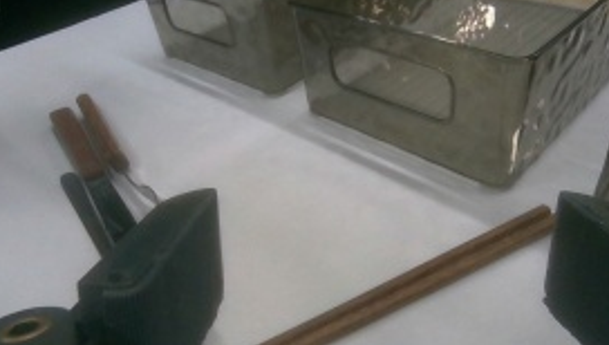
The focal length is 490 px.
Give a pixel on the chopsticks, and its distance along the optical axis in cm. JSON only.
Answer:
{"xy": [392, 292], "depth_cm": 20.9}

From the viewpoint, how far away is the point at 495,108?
0.728ft

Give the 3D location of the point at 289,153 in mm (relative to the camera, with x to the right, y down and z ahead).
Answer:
(-8, -12, 304)

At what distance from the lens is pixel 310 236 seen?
0.803 feet

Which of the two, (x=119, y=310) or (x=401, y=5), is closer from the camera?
(x=119, y=310)

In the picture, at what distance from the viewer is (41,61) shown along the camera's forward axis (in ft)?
1.52

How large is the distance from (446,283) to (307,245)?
0.228 feet

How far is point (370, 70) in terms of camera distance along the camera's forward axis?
27.2 centimetres

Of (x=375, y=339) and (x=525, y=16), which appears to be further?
(x=525, y=16)

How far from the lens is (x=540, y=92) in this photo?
225 mm

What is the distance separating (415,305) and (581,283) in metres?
0.13

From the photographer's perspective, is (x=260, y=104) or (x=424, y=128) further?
(x=260, y=104)

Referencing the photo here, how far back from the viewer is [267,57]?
0.34 metres

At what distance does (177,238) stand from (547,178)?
23.0 centimetres

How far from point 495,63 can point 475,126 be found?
36 millimetres

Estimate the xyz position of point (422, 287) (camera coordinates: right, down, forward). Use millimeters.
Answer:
(51, 50, 207)

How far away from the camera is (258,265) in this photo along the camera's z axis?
0.769 feet

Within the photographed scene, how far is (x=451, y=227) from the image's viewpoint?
235mm
